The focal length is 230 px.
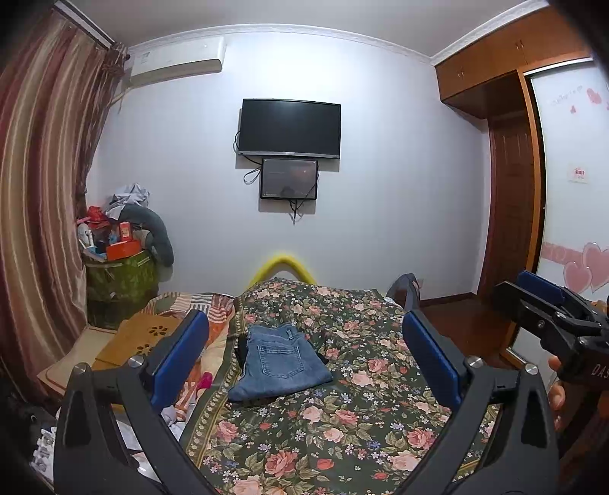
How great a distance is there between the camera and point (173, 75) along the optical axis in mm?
1280

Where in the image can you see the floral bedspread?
(342, 430)

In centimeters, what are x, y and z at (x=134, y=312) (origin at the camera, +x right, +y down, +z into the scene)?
(-115.7, 45.1, 122.9)

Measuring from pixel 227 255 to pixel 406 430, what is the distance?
5.251 feet

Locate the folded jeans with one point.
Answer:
[279,362]

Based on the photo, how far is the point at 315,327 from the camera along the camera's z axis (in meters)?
0.808

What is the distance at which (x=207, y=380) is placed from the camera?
1.630 ft

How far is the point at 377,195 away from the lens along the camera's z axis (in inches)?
69.35

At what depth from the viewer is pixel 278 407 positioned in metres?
0.418

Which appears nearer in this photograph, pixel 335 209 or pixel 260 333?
pixel 260 333

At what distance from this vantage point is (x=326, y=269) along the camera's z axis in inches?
72.05

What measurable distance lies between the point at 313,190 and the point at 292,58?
3.673 feet

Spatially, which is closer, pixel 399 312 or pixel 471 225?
pixel 399 312

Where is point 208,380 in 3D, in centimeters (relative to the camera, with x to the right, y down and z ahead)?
(-25.2, 35.1, 49.7)

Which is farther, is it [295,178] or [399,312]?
[295,178]

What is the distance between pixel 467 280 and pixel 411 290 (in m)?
1.028

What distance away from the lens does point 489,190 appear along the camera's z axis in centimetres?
186.7

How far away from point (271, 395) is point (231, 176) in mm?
1468

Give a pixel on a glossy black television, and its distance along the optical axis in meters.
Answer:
[289,128], 1.486 meters

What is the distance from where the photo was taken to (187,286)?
1.673 m
